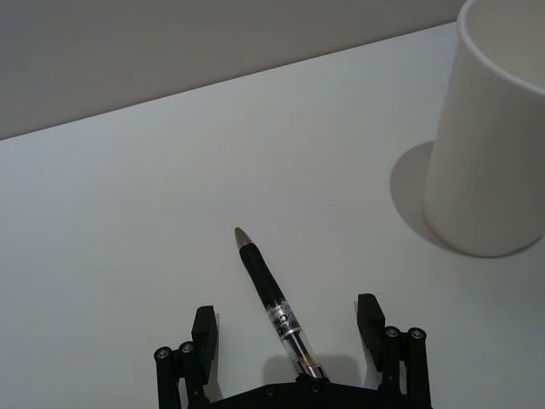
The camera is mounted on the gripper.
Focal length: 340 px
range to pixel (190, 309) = 18.4 centimeters.
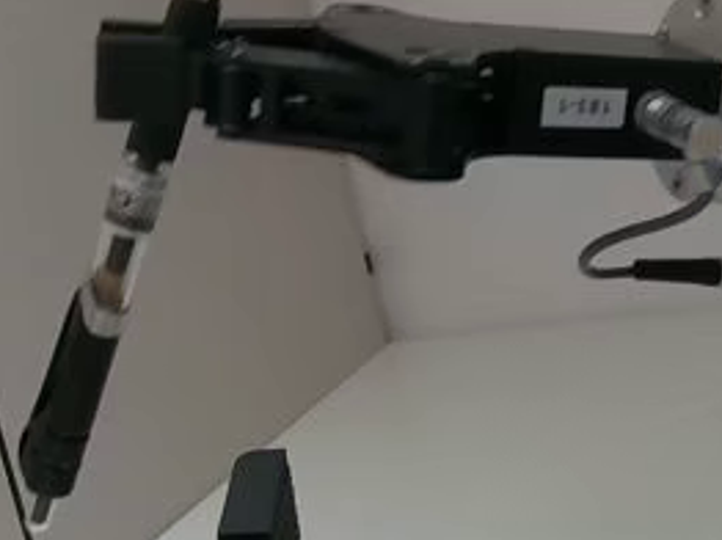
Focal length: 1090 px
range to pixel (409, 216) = 90.4 centimeters.
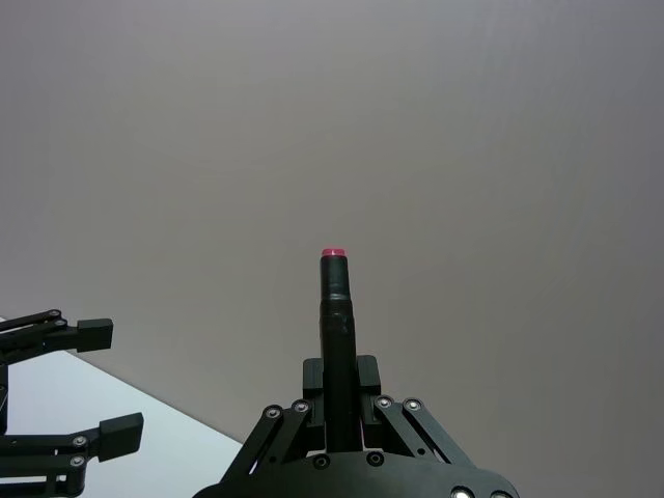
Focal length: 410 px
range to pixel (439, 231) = 35.8 centimeters.
